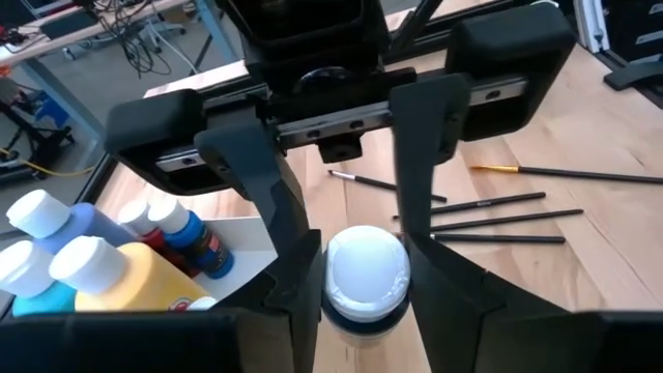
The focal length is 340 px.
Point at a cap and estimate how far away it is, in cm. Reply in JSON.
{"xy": [364, 271], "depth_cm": 9.8}
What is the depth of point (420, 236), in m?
0.097
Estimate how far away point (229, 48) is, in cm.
217.2
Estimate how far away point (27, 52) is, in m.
1.693
